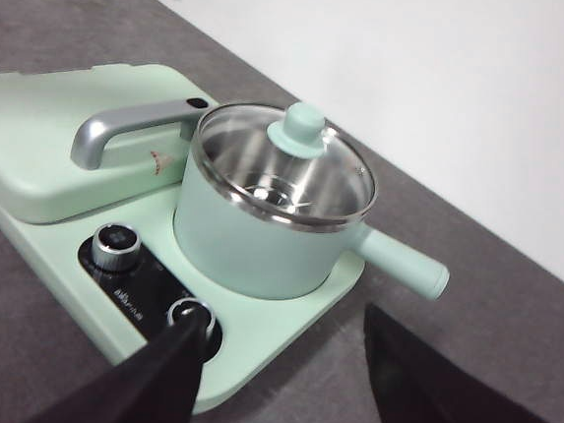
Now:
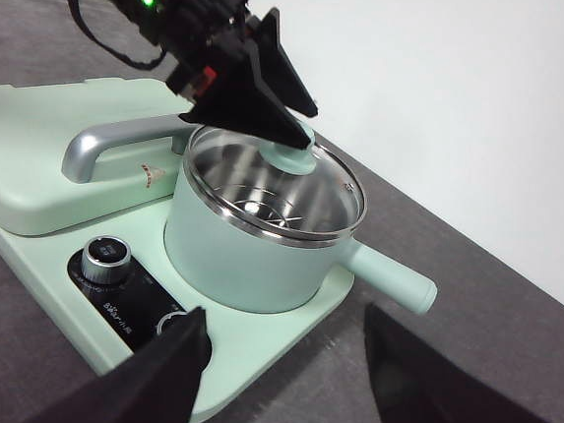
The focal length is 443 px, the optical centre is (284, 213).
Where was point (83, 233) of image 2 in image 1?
[92, 220]
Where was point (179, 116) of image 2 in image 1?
[187, 101]
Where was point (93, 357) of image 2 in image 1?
[105, 344]
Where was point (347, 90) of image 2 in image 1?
[357, 73]
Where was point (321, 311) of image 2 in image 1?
[331, 297]
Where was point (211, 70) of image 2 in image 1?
moved
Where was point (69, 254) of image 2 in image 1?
[79, 241]
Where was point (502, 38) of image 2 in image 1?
[516, 18]
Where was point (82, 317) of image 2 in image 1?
[93, 303]
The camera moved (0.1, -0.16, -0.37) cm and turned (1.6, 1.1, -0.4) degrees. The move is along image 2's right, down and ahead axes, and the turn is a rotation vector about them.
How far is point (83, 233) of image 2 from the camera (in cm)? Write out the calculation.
In image 1: (92, 220)
Lens distortion: small
Without the rotation = (92, 220) rotated by (-1.6, -1.1, 0.4) degrees = (82, 231)
Parallax in y = 231 - 233 = -2 px, too small to triangulate
Estimated depth ≈ 35.9 cm
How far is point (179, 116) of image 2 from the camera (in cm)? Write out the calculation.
In image 1: (187, 101)
Lens distortion: small
Without the rotation = (187, 101) rotated by (-1.6, -1.1, 0.4) degrees = (179, 113)
Parallax in y = 113 - 116 = -3 px, too small to triangulate
Estimated depth ≈ 41.2 cm
